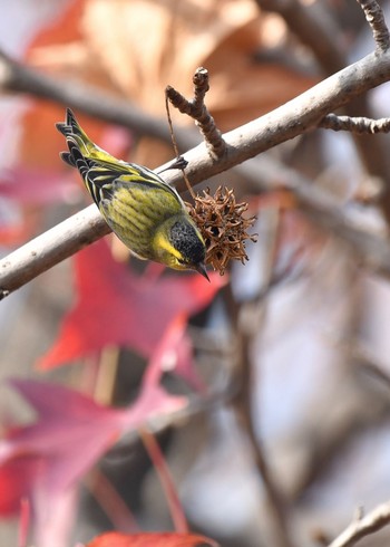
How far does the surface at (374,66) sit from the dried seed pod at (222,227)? It comes to 9.8cm.
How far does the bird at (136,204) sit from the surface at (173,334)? It comes to 21.9cm.
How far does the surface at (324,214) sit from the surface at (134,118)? It comes to 15.0cm.
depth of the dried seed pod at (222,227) I'd say 62.5cm.
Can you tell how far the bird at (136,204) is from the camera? It's 67.4cm away.
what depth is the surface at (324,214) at I'd say 95.1cm.
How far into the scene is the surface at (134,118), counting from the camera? Its depth is about 98.8cm.
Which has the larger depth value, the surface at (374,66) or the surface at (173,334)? My answer is the surface at (173,334).
